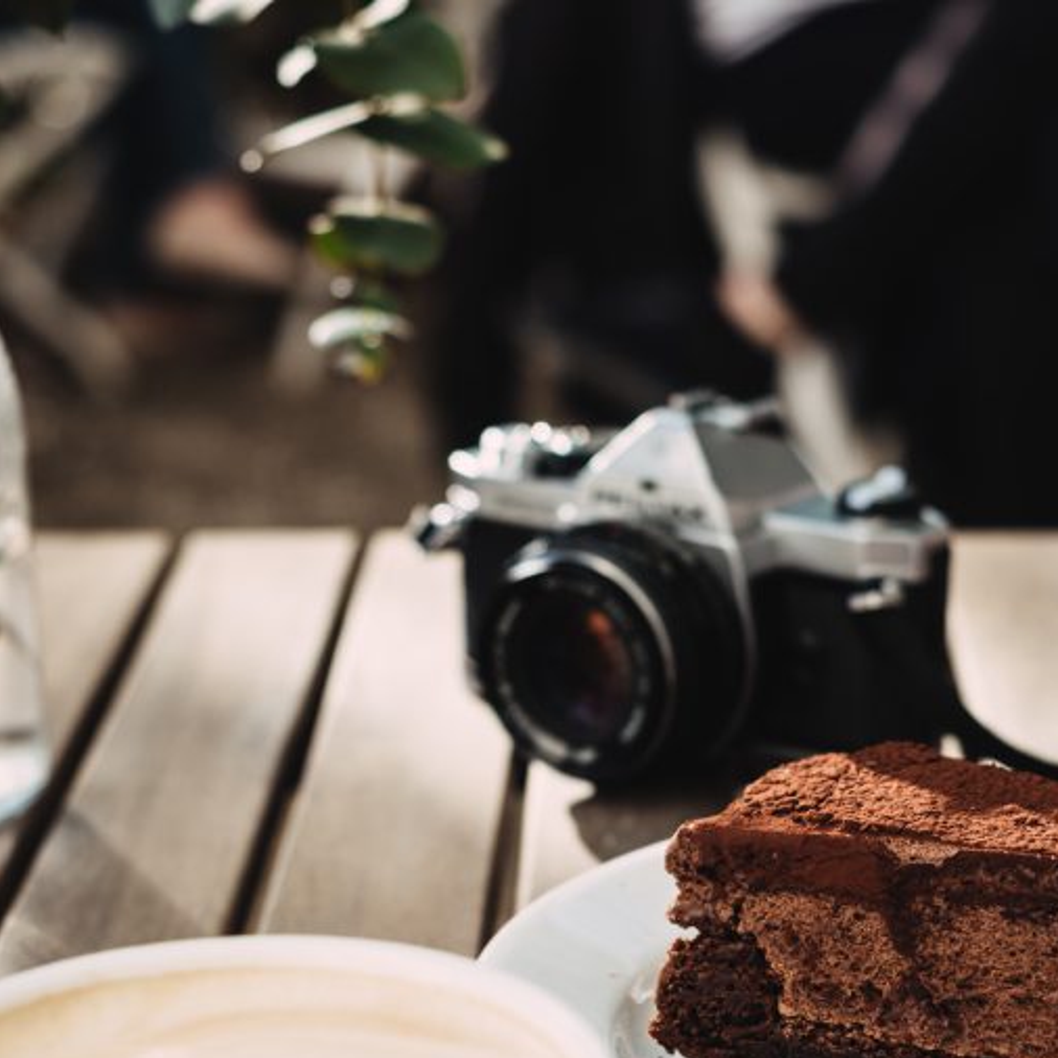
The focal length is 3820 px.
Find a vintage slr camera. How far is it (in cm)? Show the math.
Position in the image: (693, 594)
Edge pixels: (419, 538), (941, 632)
Apparent size = √((941 − 419)² + (632 − 538)²) = 530 px
Physical size ≈ 12.9 cm
Depth = focal length × physical size / apparent size = 3820 × 12.9 / 530 = 93.0 cm
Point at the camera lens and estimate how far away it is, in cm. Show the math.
Position in the image: (611, 651)
Edge pixels: (486, 611), (741, 699)
Apparent size = √((741 − 486)² + (699 − 611)²) = 270 px
Physical size ≈ 6.5 cm
Depth = focal length × physical size / apparent size = 3820 × 6.5 / 270 = 92.0 cm
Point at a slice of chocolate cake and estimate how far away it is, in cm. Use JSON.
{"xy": [944, 946], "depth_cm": 75.6}
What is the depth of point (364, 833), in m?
0.90
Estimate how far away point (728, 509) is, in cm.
92.0
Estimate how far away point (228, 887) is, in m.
0.88
